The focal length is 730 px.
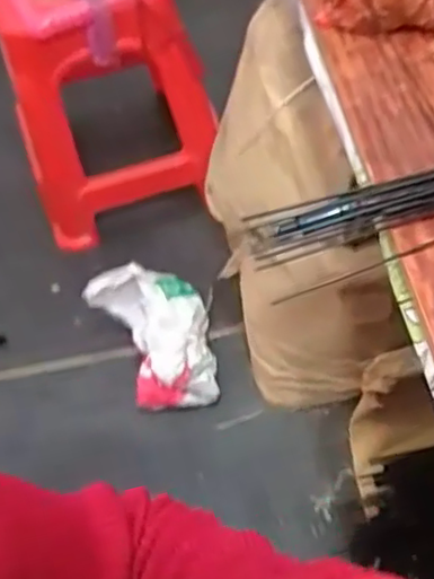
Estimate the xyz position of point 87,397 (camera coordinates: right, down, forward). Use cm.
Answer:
(-23.6, 20.3, 137.6)

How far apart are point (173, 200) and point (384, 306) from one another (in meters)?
0.644

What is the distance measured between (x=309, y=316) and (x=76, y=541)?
2.584 ft

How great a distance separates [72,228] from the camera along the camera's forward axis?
1604 millimetres

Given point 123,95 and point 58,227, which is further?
point 123,95

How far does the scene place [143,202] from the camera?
1553mm

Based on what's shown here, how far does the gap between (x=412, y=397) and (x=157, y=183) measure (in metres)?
0.710

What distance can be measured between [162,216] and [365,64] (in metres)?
0.874

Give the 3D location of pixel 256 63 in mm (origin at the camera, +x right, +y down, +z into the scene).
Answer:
(62, -329, 1087)

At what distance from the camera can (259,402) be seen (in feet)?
4.368

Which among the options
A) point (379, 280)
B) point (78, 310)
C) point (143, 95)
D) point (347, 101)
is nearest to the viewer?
point (347, 101)

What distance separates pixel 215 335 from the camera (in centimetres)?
143.8

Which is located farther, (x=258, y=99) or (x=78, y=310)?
(x=78, y=310)

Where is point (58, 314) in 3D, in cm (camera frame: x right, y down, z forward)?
(-31.1, 5.2, 149.3)

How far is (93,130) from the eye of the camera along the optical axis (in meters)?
1.916

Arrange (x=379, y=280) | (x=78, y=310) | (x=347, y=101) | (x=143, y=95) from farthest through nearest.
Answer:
1. (x=143, y=95)
2. (x=78, y=310)
3. (x=379, y=280)
4. (x=347, y=101)

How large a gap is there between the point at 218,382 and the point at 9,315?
469mm

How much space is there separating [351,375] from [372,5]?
675 millimetres

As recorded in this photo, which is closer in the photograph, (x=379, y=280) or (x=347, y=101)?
(x=347, y=101)

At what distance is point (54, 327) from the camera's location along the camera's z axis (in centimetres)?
147.3

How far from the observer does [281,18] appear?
100.8cm

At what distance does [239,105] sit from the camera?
45.66 inches

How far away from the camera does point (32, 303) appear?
1523 millimetres
